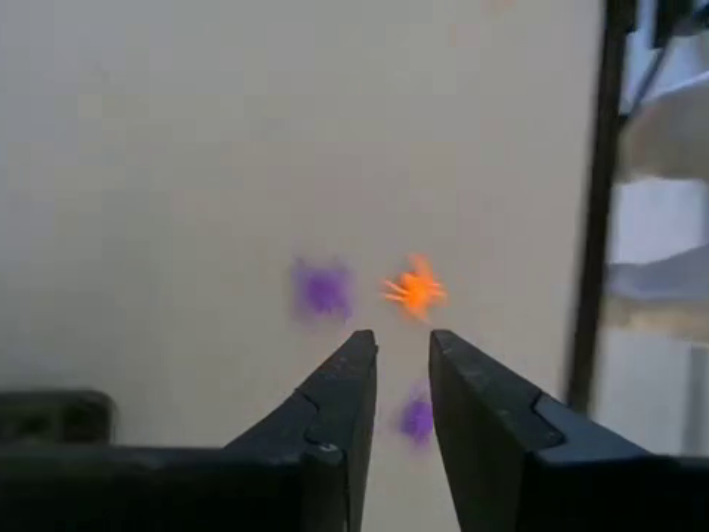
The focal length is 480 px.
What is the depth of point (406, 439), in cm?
23.8
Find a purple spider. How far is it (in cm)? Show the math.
Position in the image: (324, 300)
Edges: (294, 286), (347, 292)
Size in the image = √((347 - 294)² + (292 - 286)²) = 53 px
Real size ≈ 2.5 cm
Distance from the camera = focal length × real size / size in the image = 480 × 2.5 / 53 = 22.6 cm
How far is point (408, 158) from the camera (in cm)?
23.4
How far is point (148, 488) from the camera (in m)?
0.036
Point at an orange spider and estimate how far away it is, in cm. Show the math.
Position in the image: (418, 293)
Edges: (402, 305), (430, 270)
Size in the image = √((430 - 402)² + (305 - 270)²) = 45 px
Real size ≈ 2.3 cm
Distance from the camera = focal length × real size / size in the image = 480 × 2.3 / 45 = 24.5 cm
